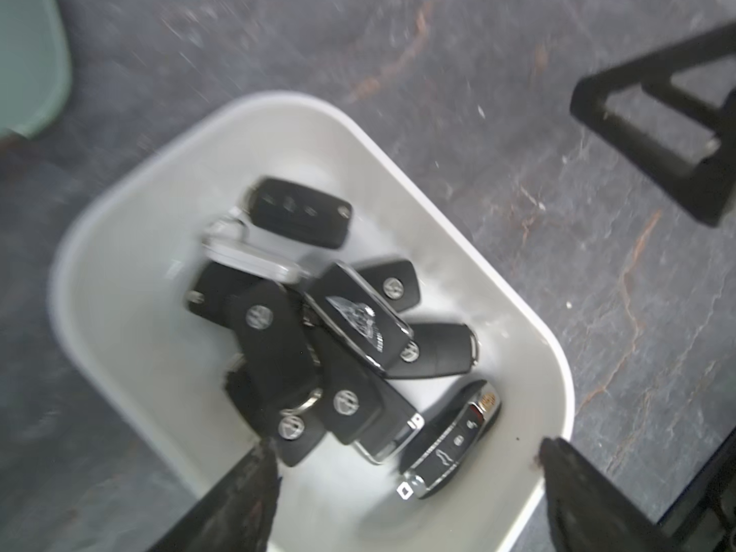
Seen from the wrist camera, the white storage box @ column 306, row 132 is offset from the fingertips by 0.062 m to the left.
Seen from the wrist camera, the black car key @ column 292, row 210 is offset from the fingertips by 0.075 m to the left.
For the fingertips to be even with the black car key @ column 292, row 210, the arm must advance 0.149 m.
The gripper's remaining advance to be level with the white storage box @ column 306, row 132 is 0.157 m.
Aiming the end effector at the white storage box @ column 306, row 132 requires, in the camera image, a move up.
